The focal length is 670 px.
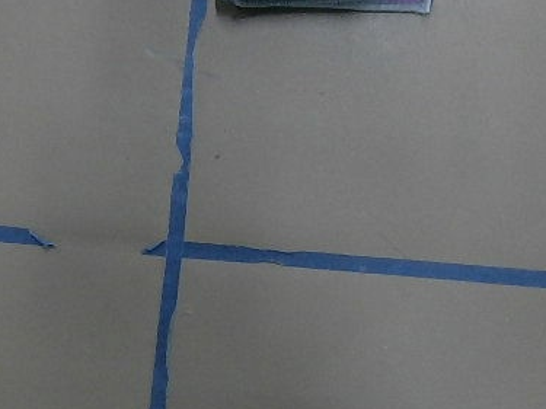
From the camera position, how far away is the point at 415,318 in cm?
39.8

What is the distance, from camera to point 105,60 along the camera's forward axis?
413 mm

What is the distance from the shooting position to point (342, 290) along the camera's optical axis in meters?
0.401

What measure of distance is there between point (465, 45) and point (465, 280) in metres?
0.141

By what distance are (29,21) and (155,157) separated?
118 millimetres

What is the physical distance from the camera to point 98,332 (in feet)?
1.332

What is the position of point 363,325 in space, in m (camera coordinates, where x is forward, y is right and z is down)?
(0.399, 0.053, 0.071)

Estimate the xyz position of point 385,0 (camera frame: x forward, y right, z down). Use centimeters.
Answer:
(40.4, 6.8, -12.4)

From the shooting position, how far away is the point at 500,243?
0.398m

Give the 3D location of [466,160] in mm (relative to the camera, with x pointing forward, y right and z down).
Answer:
(401, 115, -26)

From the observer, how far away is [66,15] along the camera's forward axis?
0.415 m

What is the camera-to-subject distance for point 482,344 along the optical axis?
0.396m

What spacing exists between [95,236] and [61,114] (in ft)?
0.257

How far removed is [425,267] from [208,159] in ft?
0.474

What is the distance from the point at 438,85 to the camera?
404 millimetres

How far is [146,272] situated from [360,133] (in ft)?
0.505

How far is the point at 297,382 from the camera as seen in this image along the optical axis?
400 mm

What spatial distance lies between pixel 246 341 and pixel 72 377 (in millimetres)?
107
